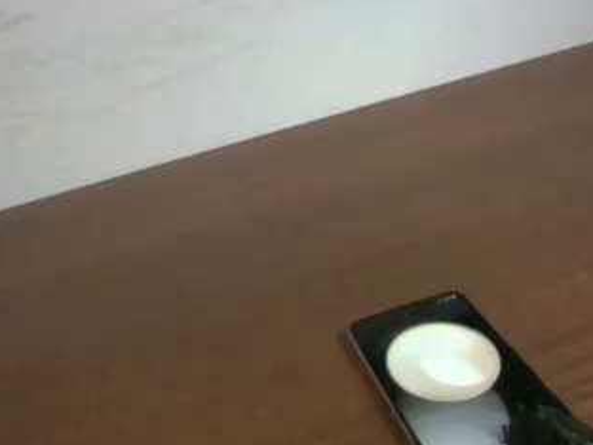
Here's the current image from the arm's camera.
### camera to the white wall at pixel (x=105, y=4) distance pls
21.2 inches

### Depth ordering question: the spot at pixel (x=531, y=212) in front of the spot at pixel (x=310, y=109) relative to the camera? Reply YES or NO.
YES

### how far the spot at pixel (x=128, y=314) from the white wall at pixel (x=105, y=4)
11.5 inches

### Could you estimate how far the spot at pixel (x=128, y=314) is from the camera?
16.4 inches

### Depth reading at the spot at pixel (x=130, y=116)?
23.2 inches

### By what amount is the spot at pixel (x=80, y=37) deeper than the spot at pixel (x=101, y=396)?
7.5 inches

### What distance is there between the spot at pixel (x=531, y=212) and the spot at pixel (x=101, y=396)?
12.2 inches

